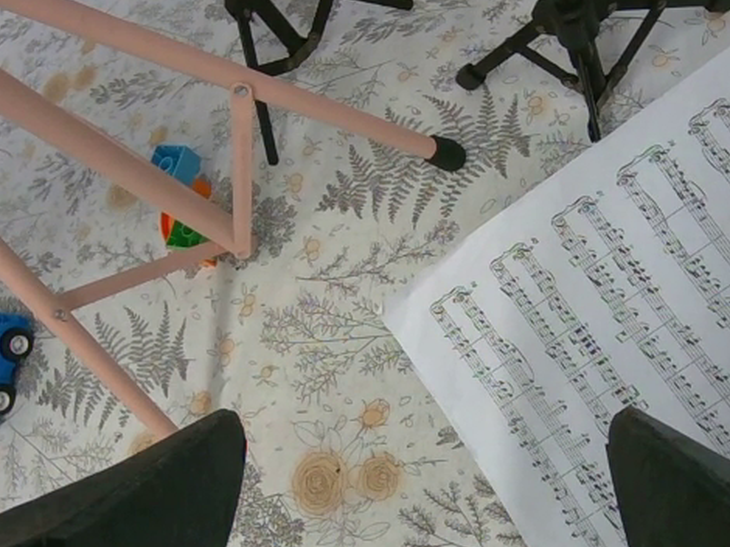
**Question:** Which side should I shove the black stand post at pixel (584, 0) from, right or left, so it slides out of the frame across the closer side edge?
**Answer:** left

**Question:** Suppose a toy car drives from the black stand post at pixel (584, 0) straight to the photo's right side. Does it have to cross the middle of the photo?
**Answer:** no

